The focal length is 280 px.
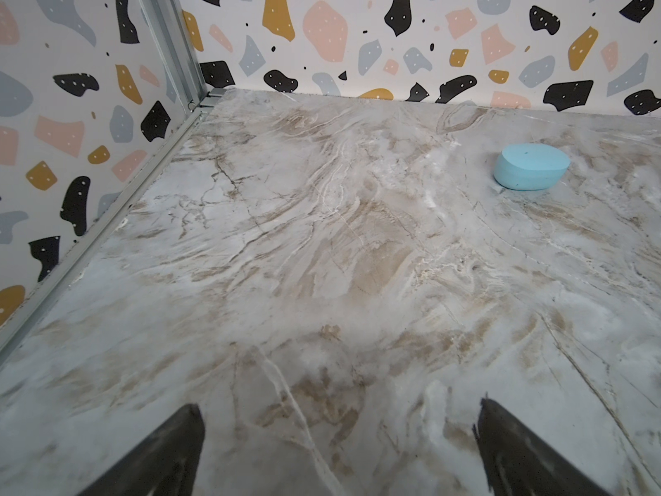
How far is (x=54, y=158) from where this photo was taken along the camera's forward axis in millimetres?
264

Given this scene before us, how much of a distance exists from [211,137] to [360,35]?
22.3 centimetres

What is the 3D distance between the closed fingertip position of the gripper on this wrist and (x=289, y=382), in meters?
0.072

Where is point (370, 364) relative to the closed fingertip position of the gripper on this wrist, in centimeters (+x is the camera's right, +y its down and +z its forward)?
(2.1, 1.1, 6.9)

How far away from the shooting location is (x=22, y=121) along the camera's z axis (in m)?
0.241

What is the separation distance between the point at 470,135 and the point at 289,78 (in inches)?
10.14

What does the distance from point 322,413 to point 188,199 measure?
207 millimetres

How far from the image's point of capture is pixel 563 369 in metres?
0.157

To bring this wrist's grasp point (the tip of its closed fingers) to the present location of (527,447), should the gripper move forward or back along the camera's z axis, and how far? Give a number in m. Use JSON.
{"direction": "back", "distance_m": 0.026}

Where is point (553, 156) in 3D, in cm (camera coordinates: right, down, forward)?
(20.4, -7.8, 24.9)

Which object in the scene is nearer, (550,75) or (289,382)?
(289,382)

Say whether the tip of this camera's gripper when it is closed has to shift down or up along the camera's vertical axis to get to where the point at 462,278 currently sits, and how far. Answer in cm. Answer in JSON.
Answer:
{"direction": "up", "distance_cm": 3.2}

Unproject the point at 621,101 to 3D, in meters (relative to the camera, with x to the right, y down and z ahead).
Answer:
(0.395, -0.186, 0.370)

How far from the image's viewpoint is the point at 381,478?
0.423 ft

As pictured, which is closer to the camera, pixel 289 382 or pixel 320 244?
pixel 289 382

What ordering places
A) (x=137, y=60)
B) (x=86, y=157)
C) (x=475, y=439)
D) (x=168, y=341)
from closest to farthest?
(x=475, y=439) < (x=168, y=341) < (x=86, y=157) < (x=137, y=60)

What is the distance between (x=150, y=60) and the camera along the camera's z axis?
1.174 feet

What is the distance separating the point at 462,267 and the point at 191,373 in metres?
0.192

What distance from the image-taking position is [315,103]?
368mm

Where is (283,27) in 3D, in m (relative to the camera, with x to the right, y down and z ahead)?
(-0.059, -0.261, 0.365)

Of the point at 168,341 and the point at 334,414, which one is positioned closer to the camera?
the point at 334,414

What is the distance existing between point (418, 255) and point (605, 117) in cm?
34.9

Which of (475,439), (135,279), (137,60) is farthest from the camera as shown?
(137,60)

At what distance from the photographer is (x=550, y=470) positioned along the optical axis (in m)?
0.060

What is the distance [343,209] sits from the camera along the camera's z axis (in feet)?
0.802

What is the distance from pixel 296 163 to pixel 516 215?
21.0 centimetres

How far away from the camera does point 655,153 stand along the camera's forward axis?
29.2cm
